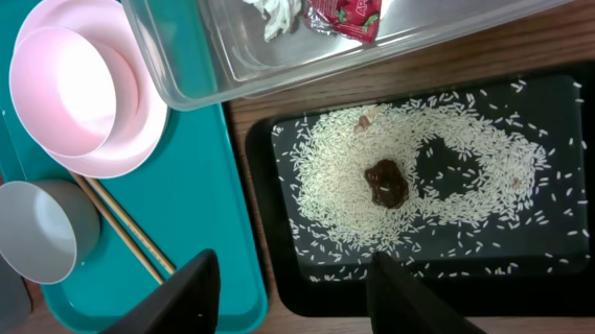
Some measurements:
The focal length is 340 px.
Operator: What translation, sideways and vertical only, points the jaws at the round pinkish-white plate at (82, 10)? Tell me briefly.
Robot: Go 208 millimeters left and 54 millimeters up.
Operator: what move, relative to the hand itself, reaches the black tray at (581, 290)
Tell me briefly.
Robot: Approximately 234 millimeters right, 150 millimeters down and 129 millimeters forward.
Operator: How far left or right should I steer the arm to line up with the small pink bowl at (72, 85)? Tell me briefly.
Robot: About 235 millimeters left.
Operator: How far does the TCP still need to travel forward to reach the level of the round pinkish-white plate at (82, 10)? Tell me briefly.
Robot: About 282 millimeters.
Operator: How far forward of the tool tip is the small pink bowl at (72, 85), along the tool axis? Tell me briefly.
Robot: 278 millimeters more.
